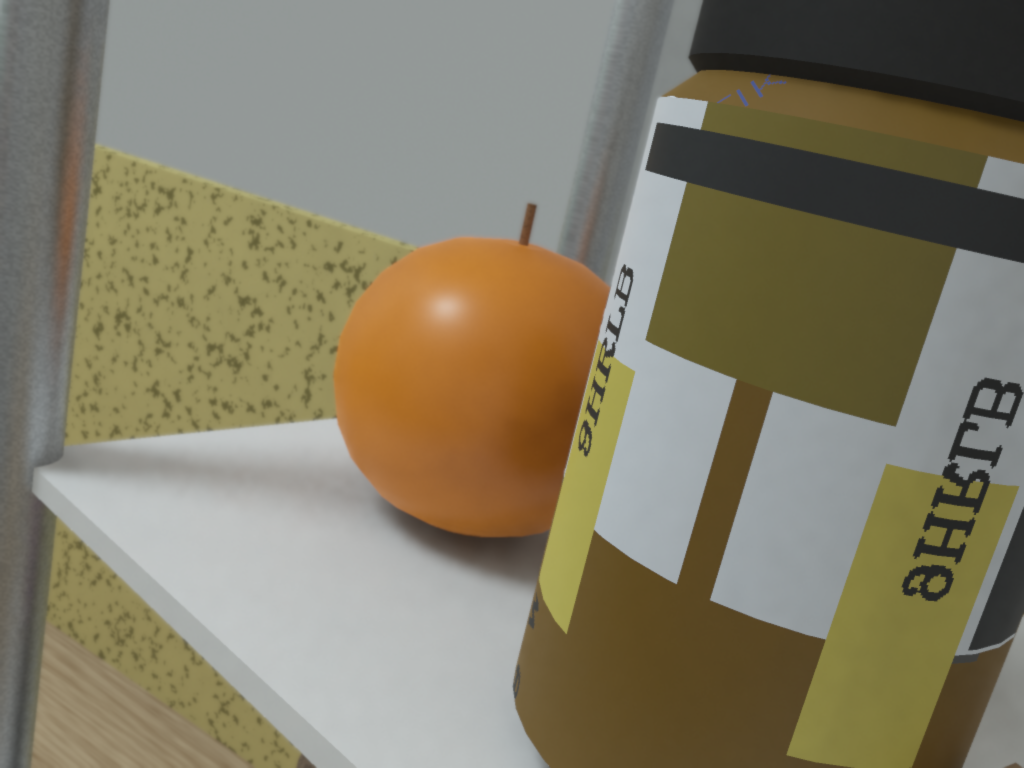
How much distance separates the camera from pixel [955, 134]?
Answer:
Roughly 11.6 centimeters
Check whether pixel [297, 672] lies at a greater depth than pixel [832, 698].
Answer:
Yes
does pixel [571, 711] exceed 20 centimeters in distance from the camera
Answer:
No
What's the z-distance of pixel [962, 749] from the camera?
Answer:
Roughly 14.8 centimeters
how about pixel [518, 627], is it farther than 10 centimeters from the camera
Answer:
Yes
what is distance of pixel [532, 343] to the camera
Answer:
Roughly 21.3 centimeters
